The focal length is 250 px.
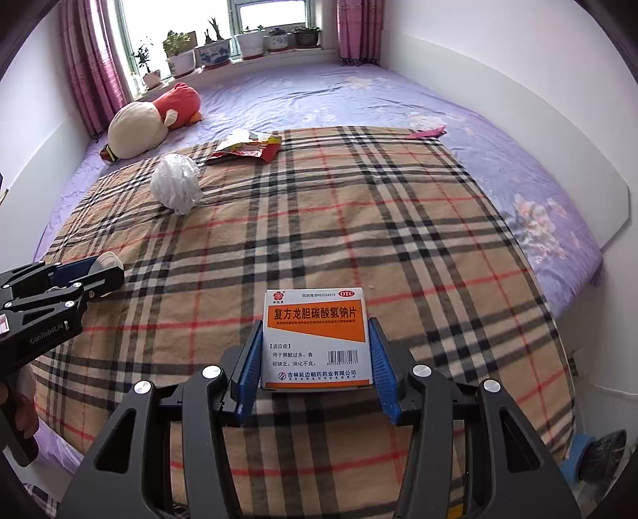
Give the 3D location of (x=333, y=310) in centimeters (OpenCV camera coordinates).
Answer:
(0.7, 2.2, 11.2)

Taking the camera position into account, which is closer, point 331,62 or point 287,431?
point 287,431

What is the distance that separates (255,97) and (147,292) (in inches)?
49.50

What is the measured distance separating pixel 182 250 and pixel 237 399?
0.141 m

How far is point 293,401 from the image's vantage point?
0.347 feet

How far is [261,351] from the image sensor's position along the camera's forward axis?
10.1cm

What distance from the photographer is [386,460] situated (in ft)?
0.275

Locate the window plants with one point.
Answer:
[223, 48]

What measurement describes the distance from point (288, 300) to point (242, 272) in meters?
0.053

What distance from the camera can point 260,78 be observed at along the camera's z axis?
1.193 metres

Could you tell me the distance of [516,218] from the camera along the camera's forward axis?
1.713 feet

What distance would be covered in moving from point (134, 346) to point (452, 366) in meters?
0.193

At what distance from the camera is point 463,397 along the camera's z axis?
62mm

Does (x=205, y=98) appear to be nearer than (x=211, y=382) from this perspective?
No

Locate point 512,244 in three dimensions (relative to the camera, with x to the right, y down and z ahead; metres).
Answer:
(0.163, -0.015, 0.158)

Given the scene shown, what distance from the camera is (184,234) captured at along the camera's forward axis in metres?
0.179

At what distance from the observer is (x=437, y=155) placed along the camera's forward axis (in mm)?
247

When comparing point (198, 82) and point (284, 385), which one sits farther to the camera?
point (198, 82)
